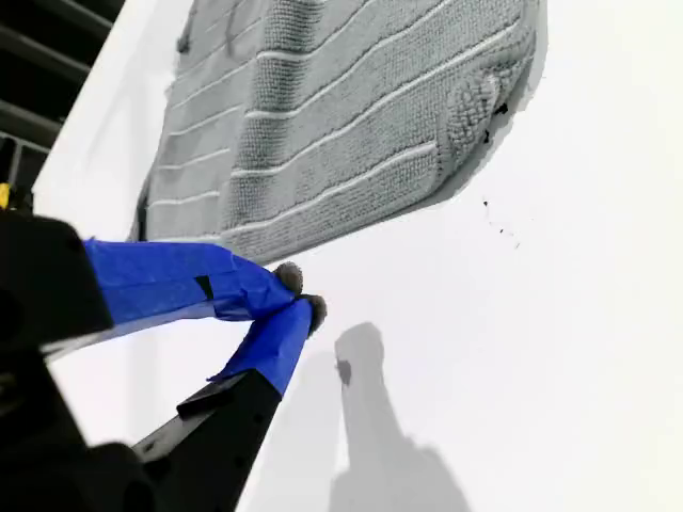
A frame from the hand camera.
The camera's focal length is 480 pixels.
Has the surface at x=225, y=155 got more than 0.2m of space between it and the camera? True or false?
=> True.
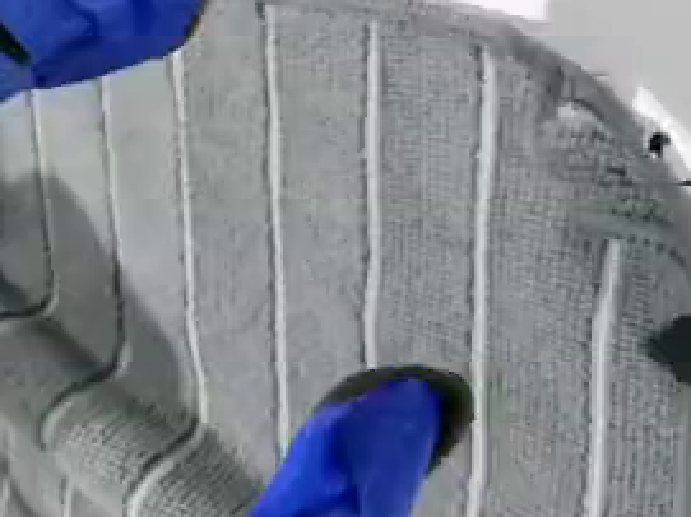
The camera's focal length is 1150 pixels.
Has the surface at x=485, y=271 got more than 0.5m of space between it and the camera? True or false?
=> False.
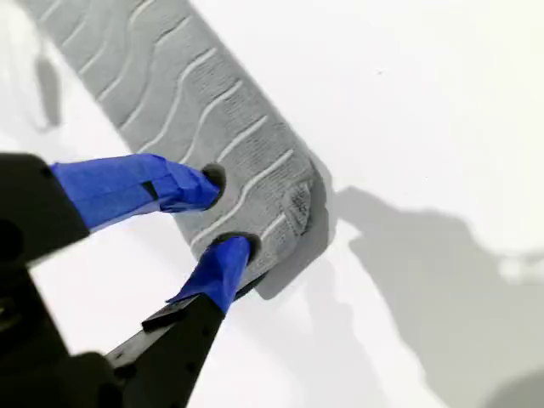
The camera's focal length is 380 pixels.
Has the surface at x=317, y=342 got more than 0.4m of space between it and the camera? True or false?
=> False.
